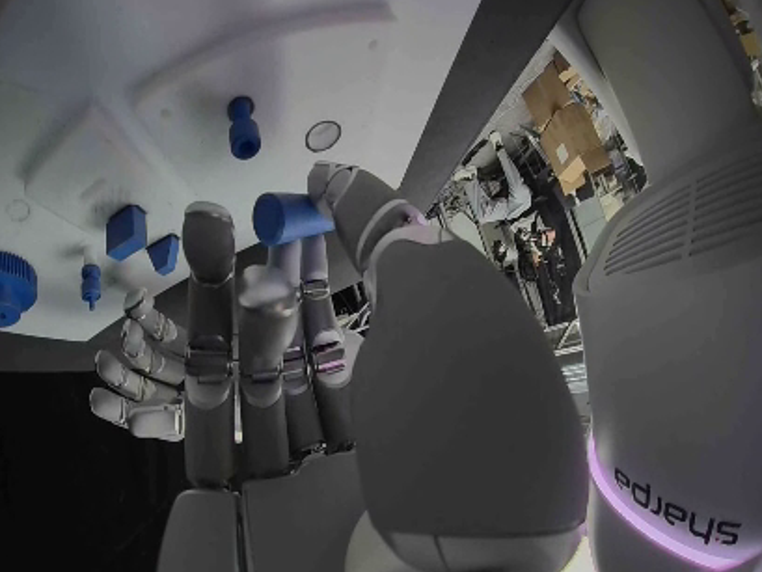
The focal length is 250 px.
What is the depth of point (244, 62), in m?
0.072
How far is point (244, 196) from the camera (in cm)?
14.7
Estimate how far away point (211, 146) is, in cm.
9.8
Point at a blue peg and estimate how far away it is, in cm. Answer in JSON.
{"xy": [243, 129], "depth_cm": 8.3}
